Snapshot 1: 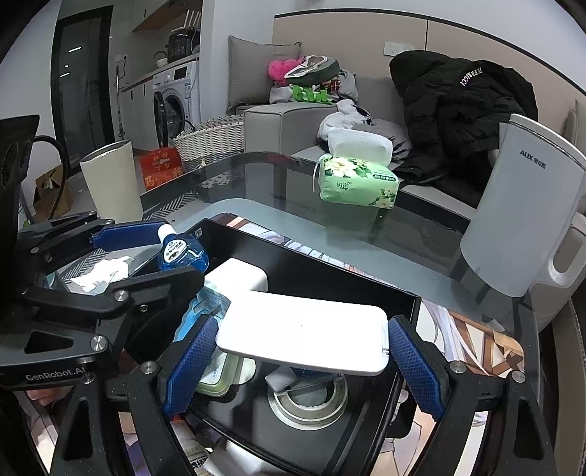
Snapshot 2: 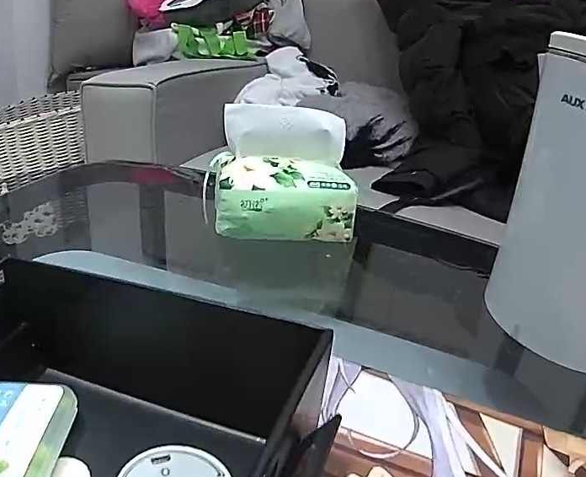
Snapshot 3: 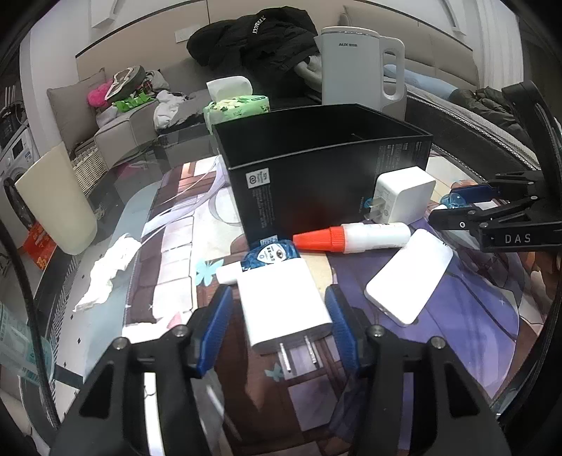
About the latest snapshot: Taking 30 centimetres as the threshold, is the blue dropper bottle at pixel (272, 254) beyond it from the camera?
nope
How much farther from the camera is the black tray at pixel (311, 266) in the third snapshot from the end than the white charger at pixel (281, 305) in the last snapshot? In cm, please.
5.6 centimetres
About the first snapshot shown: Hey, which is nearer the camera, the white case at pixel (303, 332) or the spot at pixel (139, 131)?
the white case at pixel (303, 332)
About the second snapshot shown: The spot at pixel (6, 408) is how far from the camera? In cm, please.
approx. 21.1 centimetres
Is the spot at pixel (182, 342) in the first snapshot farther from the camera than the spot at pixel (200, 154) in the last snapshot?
nope
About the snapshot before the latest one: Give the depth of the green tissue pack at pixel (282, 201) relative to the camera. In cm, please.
approx. 43.6 centimetres
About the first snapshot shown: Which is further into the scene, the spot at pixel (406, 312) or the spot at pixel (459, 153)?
the spot at pixel (459, 153)
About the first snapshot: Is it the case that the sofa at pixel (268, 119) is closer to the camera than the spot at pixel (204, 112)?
yep
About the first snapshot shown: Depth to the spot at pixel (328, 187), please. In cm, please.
approx. 35.0 centimetres
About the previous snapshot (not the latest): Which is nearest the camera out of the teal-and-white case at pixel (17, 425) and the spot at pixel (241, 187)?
the teal-and-white case at pixel (17, 425)
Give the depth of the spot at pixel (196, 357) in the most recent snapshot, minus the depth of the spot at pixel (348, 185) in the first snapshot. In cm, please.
-27.8 centimetres
